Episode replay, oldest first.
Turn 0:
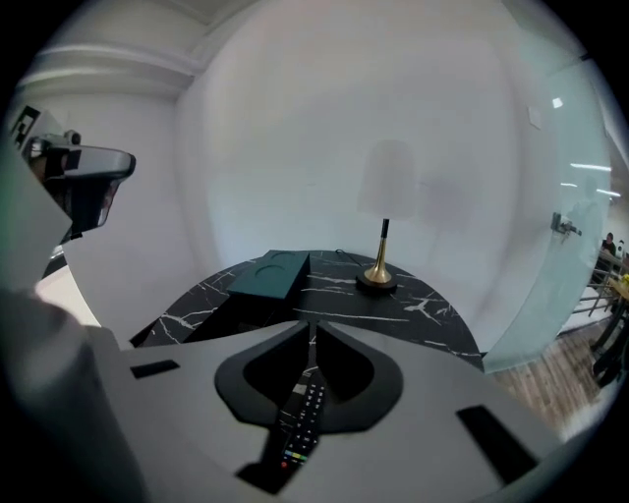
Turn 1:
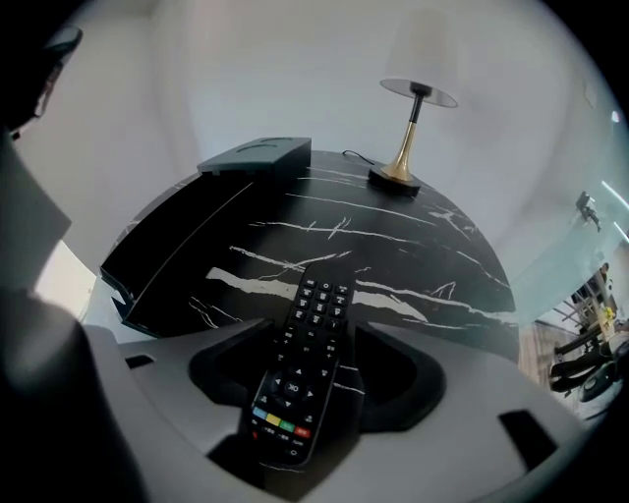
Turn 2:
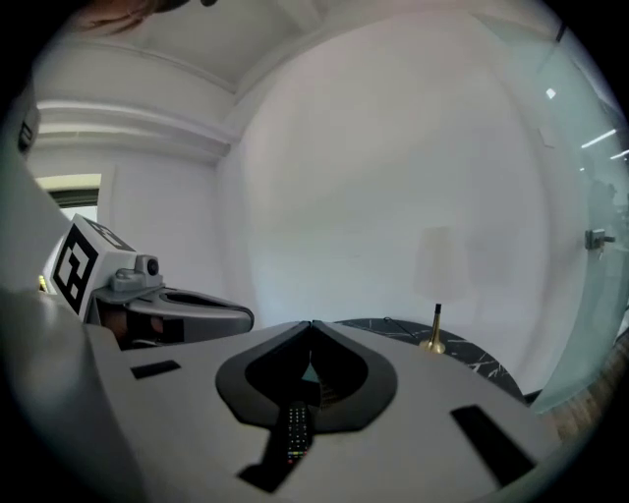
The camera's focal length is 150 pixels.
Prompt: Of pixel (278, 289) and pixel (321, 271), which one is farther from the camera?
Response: That's pixel (278, 289).

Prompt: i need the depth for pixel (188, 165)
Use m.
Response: Somewhere near 1.074 m.

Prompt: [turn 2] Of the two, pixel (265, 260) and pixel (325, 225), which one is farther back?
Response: Pixel (265, 260).

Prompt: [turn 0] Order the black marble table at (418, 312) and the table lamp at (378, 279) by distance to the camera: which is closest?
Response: The black marble table is in front.

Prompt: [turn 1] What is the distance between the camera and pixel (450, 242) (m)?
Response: 0.187 m or so.

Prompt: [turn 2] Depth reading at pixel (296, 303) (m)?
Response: Pixel (296, 303) sits about 0.857 m away.

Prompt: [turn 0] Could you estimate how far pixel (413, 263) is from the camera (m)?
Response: Somewhere near 0.554 m.

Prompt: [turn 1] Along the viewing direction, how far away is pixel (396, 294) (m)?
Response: Roughly 0.131 m.

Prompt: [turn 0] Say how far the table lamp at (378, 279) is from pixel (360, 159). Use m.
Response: Estimated: 0.432 m.

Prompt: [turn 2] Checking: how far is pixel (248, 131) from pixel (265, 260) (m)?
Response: Just about 1.045 m.

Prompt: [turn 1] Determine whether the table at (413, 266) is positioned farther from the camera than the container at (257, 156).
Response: no

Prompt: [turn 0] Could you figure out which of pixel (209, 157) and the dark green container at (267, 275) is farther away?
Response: It would be pixel (209, 157).

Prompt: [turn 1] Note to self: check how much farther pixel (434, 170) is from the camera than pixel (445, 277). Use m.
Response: Close to 0.248 m.

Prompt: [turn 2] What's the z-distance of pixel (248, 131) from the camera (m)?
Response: Maybe 0.942 m.

